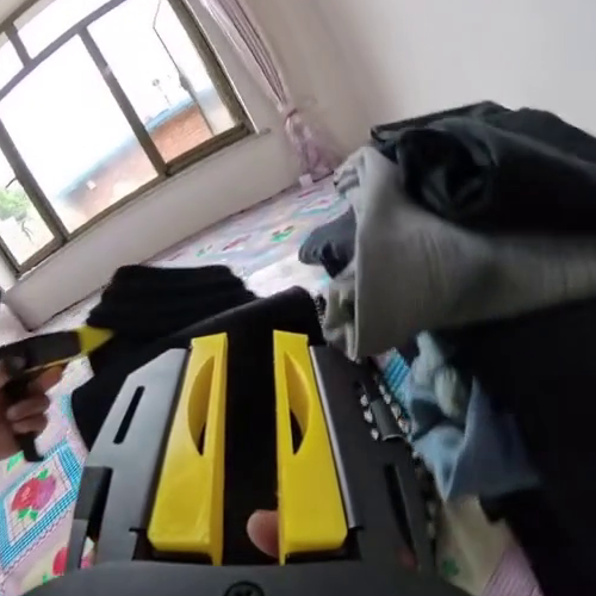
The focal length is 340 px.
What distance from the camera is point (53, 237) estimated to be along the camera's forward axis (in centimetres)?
198.6

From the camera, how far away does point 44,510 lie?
0.430 metres

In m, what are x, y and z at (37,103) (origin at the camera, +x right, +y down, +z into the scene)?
(-1.650, -1.375, 1.619)

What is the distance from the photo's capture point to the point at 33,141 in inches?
67.58

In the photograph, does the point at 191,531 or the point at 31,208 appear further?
the point at 31,208

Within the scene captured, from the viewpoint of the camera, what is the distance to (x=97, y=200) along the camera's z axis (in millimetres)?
1973

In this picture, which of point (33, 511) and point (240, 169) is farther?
point (240, 169)

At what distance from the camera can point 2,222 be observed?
74.01 inches

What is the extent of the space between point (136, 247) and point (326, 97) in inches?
57.20

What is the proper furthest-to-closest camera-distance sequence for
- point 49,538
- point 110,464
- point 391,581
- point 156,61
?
point 156,61 > point 49,538 > point 110,464 > point 391,581

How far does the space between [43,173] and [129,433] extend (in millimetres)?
2584

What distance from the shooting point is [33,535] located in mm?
378

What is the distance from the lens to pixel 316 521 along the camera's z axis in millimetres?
58

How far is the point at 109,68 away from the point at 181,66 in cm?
46.4

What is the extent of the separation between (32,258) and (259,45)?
2.095m

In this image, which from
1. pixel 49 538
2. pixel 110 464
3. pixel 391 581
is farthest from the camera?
pixel 49 538

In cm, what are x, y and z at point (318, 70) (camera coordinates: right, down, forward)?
(14.7, -128.6, 170.0)

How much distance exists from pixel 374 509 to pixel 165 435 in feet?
0.170

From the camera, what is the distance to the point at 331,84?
1.739m

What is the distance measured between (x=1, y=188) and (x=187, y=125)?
57.22 inches

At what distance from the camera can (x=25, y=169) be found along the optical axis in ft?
5.781

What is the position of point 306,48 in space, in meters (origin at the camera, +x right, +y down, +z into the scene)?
(0.087, -1.397, 1.626)

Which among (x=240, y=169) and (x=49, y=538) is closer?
(x=49, y=538)
